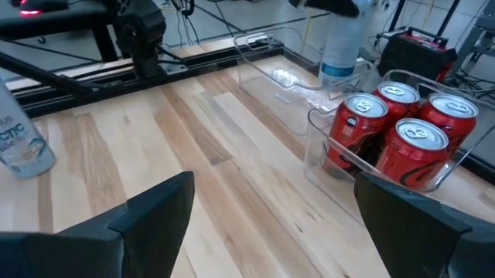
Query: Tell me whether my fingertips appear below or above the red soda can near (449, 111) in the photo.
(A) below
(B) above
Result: (A) below
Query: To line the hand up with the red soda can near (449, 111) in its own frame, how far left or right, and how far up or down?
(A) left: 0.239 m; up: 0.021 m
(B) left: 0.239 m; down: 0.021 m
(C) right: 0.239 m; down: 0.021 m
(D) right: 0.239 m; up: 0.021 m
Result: (C) right: 0.239 m; down: 0.021 m
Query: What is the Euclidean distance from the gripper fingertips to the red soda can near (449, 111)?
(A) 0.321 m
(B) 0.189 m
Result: (A) 0.321 m
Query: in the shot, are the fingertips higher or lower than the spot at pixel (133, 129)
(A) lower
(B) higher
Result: (A) lower
